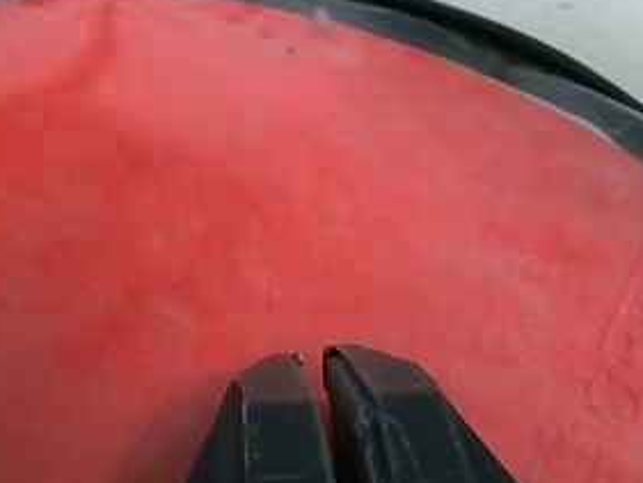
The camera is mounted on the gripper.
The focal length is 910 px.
<question>how far away is pixel (406, 426) from pixel (30, 461)
A) 46 millimetres
B) 70 millimetres</question>
<answer>A</answer>
<question>Estimate depth: pixel (335, 275).
A) 214 millimetres
B) 126 millimetres</question>
<answer>B</answer>
<question>So how far away from us is pixel (115, 214) in this picture?
A) 199 millimetres
B) 126 millimetres</question>
<answer>B</answer>
